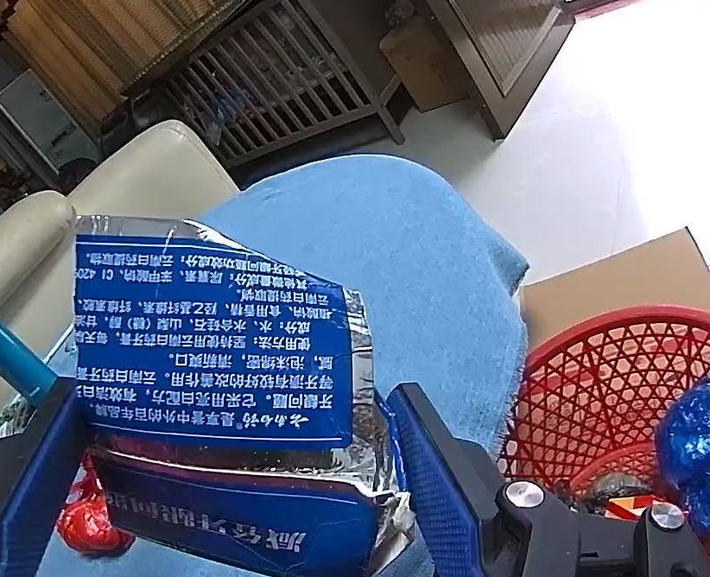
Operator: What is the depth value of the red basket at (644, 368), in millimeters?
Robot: About 367 mm
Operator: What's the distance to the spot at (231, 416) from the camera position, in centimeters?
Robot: About 11.3 cm
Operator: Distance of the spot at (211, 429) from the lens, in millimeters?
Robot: About 111 mm
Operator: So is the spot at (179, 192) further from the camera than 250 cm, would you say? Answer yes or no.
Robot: No
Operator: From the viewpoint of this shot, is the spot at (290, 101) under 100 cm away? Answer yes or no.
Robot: No
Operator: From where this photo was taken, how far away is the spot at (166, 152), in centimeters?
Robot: About 113.1 cm
